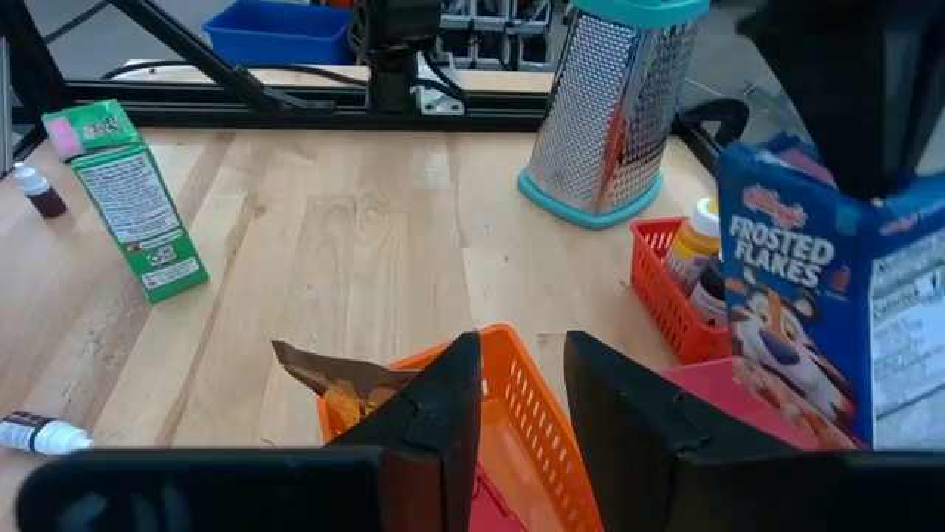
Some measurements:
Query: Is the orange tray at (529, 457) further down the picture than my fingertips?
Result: yes
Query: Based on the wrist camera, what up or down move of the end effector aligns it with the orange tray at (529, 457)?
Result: 14.8 cm down
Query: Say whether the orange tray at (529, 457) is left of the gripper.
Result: no
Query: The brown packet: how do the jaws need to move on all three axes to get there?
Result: 6.0 cm to the left / 5.5 cm down / 6.7 cm forward
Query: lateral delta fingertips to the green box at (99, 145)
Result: 23.4 cm to the left
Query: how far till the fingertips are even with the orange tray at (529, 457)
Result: around 12.9 cm
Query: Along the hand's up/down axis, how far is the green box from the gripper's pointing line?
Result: 2.5 cm up
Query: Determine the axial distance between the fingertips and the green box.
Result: around 19.3 cm
